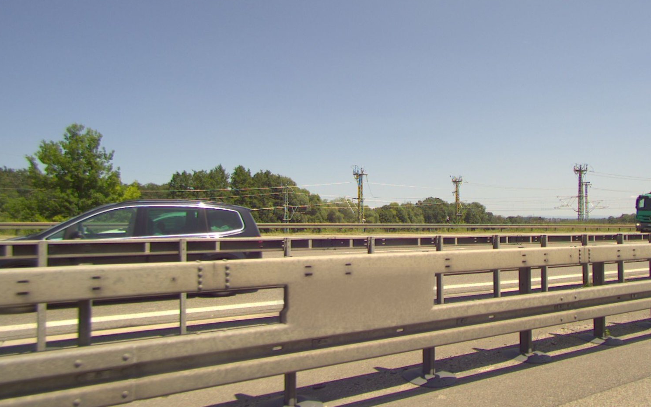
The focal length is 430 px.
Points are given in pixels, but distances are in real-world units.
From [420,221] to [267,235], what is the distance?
28.3 metres

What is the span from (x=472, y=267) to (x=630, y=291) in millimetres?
2371

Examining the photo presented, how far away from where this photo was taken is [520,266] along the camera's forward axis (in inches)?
173

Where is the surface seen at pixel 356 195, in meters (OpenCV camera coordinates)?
(4.45, -1.02, 60.51)

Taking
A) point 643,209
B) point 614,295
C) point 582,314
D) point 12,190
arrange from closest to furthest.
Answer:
point 582,314
point 614,295
point 12,190
point 643,209

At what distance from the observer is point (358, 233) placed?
6469 millimetres

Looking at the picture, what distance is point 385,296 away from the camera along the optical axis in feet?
25.4

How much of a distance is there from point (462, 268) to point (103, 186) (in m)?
28.7

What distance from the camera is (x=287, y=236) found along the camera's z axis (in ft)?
19.5

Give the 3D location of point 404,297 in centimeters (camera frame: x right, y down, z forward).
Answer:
(143, 164, 767)

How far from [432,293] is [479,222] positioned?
3071 cm

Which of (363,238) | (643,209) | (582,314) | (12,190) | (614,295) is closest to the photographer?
(582,314)

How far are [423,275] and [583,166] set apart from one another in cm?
8570

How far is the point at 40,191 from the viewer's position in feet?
87.7

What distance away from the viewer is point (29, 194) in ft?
88.1

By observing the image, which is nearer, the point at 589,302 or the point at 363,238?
the point at 589,302

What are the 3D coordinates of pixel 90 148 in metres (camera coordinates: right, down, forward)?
(-14.71, -3.34, 28.67)

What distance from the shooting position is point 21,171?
27147 mm

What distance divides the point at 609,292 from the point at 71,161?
1176 inches

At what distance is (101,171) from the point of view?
2834cm

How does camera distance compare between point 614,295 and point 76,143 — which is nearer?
point 614,295

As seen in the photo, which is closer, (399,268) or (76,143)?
(399,268)

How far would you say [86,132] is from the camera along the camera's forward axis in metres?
28.1
